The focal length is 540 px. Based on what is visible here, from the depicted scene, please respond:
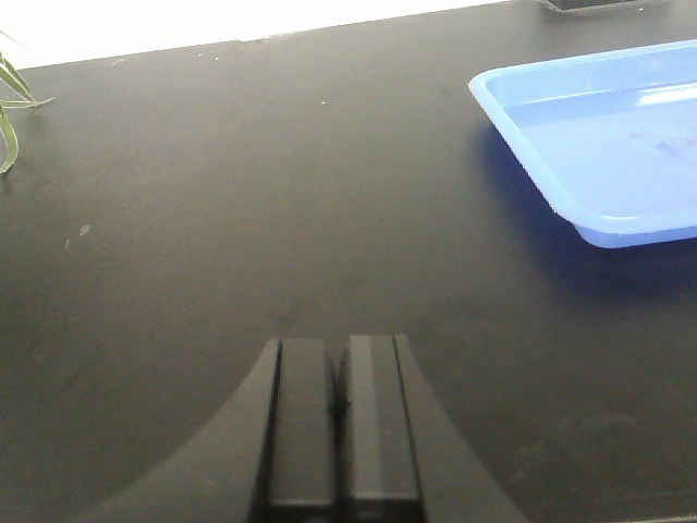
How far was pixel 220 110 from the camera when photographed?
588 mm

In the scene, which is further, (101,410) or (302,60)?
(302,60)

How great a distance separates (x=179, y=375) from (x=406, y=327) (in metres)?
0.124

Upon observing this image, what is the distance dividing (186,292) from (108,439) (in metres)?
0.104

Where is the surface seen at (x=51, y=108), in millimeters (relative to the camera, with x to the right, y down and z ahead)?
(-349, -159, 661)

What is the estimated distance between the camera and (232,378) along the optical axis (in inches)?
11.01

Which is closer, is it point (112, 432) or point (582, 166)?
point (112, 432)

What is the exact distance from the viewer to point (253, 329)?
0.307 metres

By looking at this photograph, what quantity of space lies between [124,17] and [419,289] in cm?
68.3

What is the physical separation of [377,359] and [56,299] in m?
0.320

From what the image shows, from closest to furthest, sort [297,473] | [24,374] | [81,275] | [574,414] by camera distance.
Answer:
1. [297,473]
2. [574,414]
3. [24,374]
4. [81,275]

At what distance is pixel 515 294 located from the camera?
0.982 ft

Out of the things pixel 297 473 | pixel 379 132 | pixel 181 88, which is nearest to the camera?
pixel 297 473

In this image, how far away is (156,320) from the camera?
32.4 cm

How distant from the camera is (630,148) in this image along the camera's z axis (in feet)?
1.320

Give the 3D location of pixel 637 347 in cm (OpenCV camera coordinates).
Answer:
(14.5, 5.2, 26.1)

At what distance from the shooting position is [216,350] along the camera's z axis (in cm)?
29.8

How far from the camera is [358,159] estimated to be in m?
0.453

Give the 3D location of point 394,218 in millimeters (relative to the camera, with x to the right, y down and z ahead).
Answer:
(41, -14, 376)

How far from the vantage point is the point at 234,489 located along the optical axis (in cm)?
6.7

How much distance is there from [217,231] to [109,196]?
129mm

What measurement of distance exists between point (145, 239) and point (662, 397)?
0.335m

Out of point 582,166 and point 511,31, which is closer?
point 582,166
